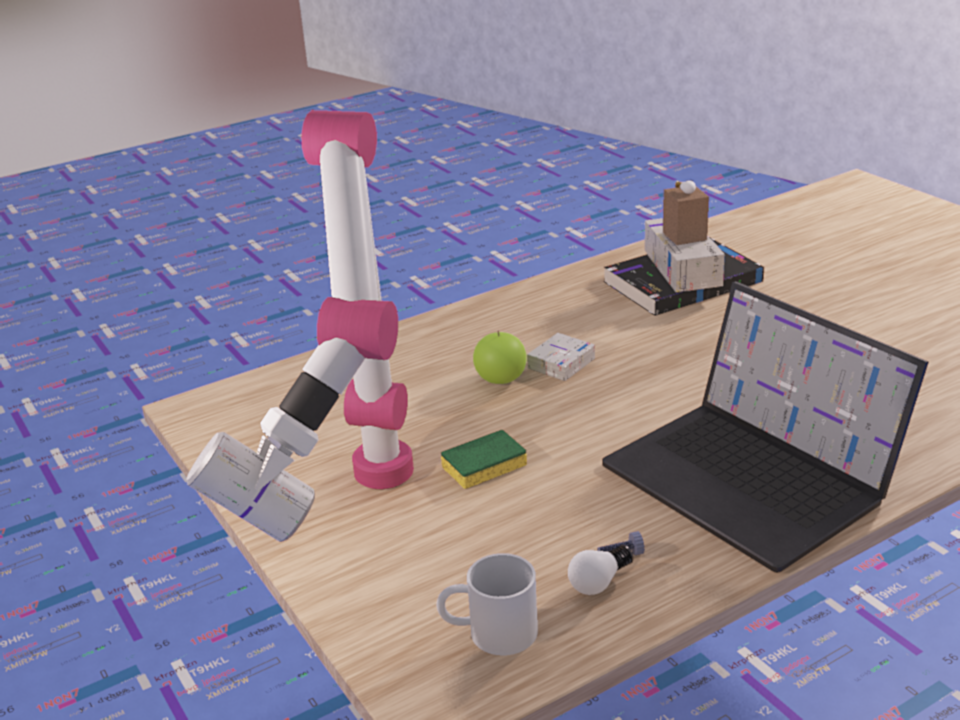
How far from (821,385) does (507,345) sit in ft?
1.562

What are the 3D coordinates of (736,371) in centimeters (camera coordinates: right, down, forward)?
(36.7, 1.6, 167.7)

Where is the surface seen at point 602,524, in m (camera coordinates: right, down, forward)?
(0.159, 0.213, 1.518)

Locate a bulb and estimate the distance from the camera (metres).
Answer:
(597,568), 1.375 metres

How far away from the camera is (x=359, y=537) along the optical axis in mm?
1522

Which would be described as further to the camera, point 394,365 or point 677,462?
point 394,365

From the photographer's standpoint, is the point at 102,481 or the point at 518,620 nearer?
the point at 518,620

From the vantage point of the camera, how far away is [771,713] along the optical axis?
2.404 m

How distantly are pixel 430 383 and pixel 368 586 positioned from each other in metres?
0.480

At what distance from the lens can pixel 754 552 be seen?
4.710 ft

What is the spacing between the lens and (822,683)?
8.096 feet

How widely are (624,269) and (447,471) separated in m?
0.641

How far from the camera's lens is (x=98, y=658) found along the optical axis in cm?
264.9

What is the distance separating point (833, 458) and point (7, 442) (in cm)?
265.7

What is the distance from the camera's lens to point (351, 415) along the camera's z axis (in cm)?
156.6

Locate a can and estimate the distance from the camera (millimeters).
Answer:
[237,491], 1204 millimeters

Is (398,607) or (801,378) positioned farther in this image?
(801,378)

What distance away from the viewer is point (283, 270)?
438.9cm

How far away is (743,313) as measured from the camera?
165.8cm
